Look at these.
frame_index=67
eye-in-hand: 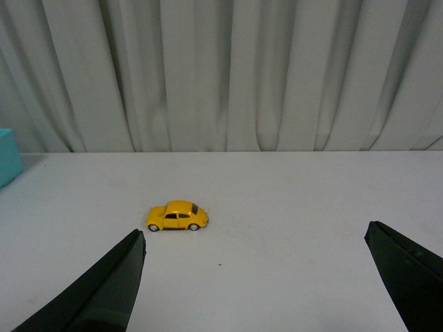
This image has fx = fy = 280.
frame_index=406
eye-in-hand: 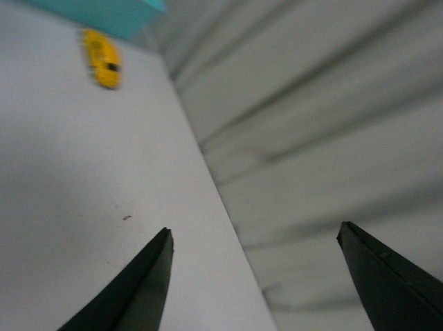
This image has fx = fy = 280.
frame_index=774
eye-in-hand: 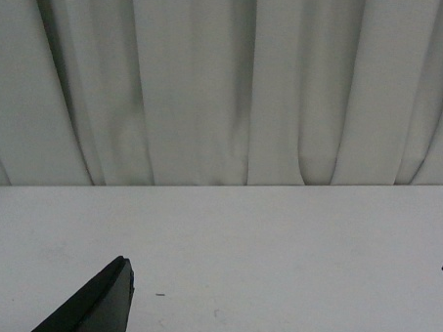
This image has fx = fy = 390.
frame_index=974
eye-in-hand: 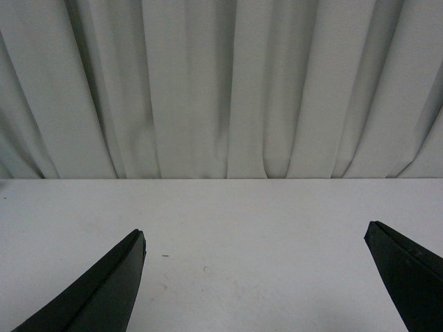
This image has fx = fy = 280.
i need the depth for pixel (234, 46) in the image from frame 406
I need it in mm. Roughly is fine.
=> 461 millimetres or so.
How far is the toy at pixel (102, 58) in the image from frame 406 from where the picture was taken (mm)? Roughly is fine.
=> About 396 millimetres from the camera.
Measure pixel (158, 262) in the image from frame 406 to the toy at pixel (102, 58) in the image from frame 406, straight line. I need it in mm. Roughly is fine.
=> Around 395 millimetres.
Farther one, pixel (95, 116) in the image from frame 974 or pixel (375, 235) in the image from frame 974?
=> Pixel (95, 116) in the image from frame 974 is further.
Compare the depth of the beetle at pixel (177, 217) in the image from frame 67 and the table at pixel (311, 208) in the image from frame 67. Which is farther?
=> The table sits farther back.
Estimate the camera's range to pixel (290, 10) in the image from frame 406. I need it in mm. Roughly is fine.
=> It's roughly 397 millimetres from the lens.
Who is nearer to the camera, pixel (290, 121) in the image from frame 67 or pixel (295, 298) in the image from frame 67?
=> Pixel (295, 298) in the image from frame 67 is closer to the camera.
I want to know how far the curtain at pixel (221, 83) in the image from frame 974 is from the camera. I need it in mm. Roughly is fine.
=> That's 445 millimetres.
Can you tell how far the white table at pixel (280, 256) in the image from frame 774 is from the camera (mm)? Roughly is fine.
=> Its depth is about 435 millimetres.
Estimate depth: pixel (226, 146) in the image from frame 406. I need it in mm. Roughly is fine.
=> Looks like 518 millimetres.
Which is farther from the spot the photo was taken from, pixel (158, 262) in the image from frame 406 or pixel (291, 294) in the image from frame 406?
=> The farther one is pixel (291, 294) in the image from frame 406.
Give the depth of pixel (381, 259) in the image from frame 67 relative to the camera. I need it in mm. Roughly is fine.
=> About 91 millimetres from the camera.
